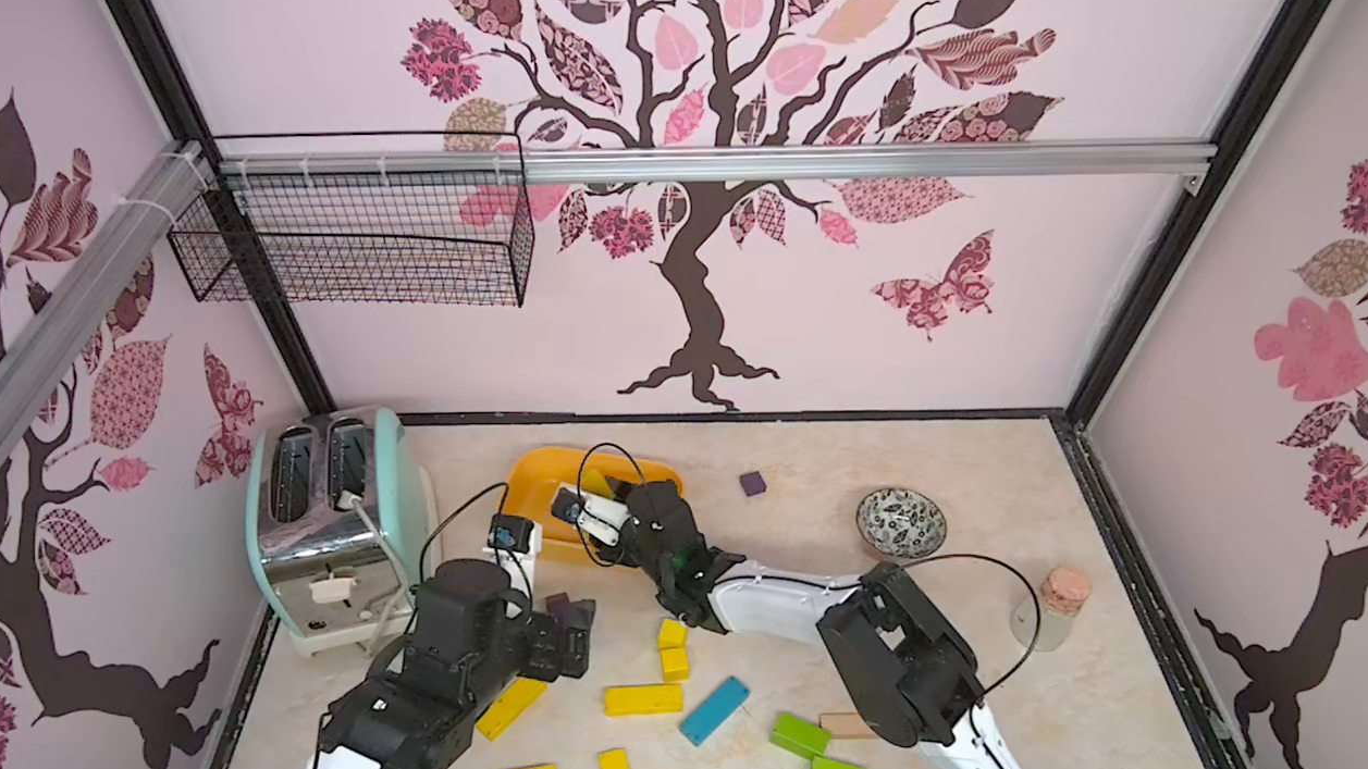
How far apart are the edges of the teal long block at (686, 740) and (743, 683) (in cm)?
9.3
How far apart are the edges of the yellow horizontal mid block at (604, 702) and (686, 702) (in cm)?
9.6
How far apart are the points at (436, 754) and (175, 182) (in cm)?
69.9
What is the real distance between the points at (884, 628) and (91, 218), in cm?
84.7
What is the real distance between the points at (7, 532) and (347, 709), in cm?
38.3
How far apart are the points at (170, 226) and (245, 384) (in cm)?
25.8
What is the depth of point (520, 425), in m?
1.23
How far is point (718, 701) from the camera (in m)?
0.94
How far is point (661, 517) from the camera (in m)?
0.81
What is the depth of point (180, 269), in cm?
84.5
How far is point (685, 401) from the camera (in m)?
1.26
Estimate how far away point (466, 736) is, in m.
0.57
